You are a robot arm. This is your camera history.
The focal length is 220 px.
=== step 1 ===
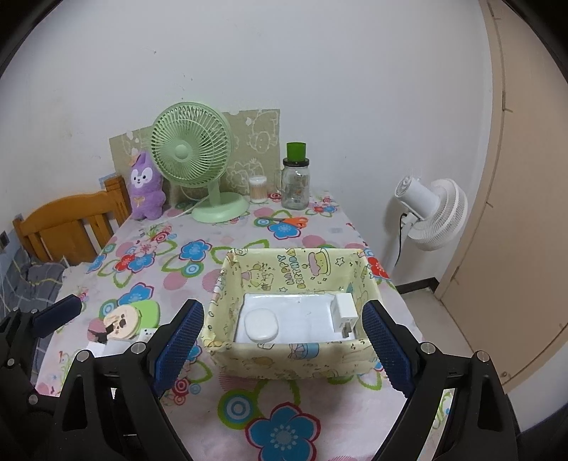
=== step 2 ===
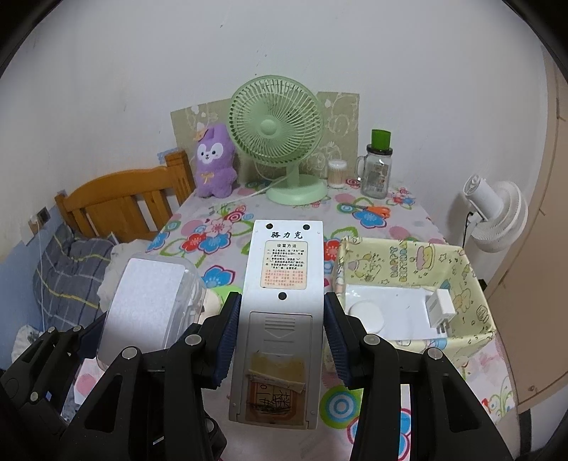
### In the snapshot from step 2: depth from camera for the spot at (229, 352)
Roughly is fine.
85 mm

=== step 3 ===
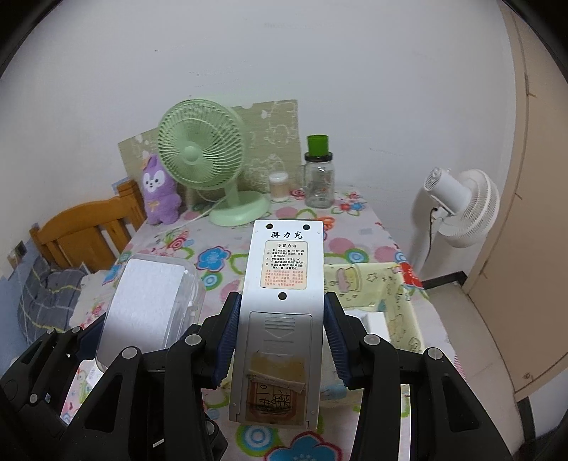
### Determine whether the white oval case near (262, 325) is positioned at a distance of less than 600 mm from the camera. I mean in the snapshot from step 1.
yep

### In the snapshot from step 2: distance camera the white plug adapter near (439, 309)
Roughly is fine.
236 mm

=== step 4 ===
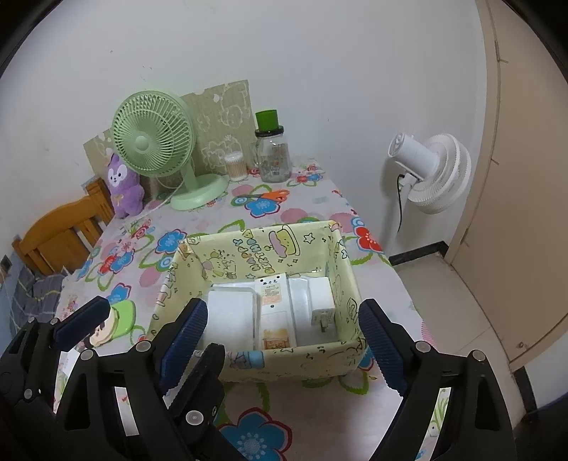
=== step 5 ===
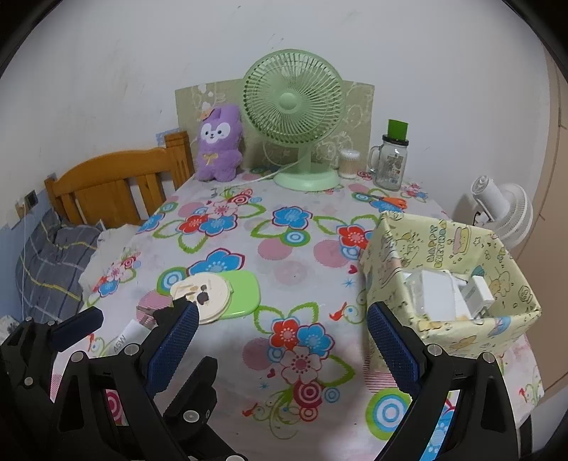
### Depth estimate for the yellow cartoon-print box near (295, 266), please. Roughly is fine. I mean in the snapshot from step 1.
316 mm

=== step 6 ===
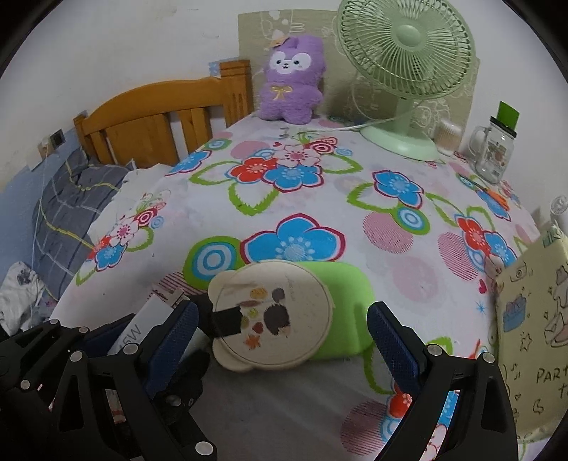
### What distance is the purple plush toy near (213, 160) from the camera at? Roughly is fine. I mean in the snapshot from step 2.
573 mm

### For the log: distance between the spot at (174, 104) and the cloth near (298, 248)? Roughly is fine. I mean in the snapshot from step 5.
598 mm

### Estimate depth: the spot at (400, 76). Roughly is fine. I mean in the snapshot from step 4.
497 mm

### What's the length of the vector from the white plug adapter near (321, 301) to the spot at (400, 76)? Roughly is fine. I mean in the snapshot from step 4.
773 mm

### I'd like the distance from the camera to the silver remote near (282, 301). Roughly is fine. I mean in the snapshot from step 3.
109 mm

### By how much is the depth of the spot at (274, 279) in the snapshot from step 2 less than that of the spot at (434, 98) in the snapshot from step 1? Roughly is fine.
446 mm

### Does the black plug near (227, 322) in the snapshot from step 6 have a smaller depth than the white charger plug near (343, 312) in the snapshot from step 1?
yep

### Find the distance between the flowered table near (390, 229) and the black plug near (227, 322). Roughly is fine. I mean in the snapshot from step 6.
169 mm

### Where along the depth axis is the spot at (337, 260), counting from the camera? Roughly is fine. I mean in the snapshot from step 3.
407 mm

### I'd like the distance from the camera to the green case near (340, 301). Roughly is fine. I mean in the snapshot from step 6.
142 mm

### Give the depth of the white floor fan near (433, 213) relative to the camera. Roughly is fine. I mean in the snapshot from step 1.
623 mm

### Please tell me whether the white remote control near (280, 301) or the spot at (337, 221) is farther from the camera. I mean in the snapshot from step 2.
the spot at (337, 221)

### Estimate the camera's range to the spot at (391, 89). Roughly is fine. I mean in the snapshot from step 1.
554 mm

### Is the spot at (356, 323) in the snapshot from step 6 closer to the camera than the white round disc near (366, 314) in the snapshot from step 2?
yep

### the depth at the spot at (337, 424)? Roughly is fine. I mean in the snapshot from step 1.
187 mm

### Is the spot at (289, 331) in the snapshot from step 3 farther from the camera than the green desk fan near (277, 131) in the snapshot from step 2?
nope

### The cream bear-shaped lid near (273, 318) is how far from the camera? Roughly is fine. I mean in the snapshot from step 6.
124 mm

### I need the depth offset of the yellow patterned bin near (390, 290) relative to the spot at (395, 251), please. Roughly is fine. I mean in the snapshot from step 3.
-158 mm

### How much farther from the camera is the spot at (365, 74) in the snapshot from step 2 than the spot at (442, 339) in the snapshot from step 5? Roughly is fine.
348 mm

